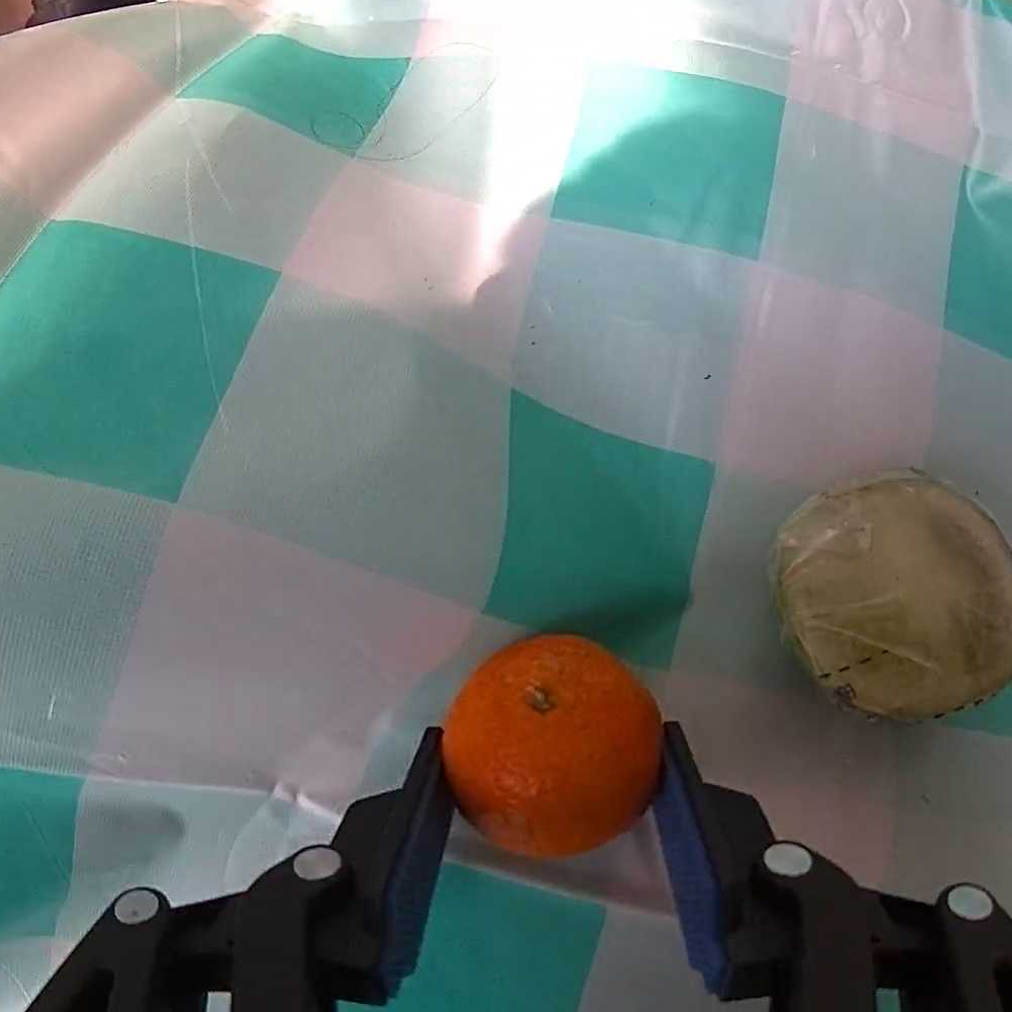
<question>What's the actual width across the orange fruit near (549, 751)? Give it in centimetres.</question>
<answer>3.9</answer>
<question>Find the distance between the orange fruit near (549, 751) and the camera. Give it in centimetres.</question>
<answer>9.9</answer>
